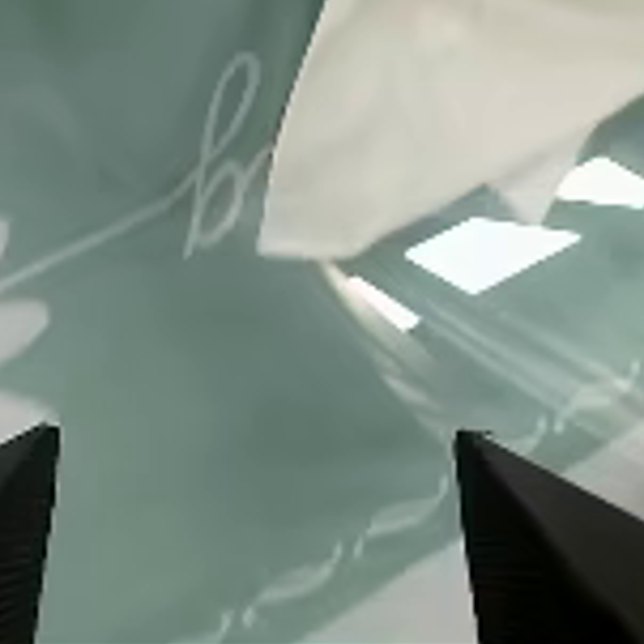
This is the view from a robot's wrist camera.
the spot at [526, 172] camera distance - 0.267 meters
camera range to the spot at [424, 616] - 0.310 meters
the spot at [194, 403] distance from lens - 0.245 meters
the spot at [586, 83] depth - 0.264 meters
depth at the spot at [198, 437] - 0.249 meters
estimated depth of the spot at [61, 599] - 0.248 meters
camera depth of the spot at [629, 556] - 0.085 meters
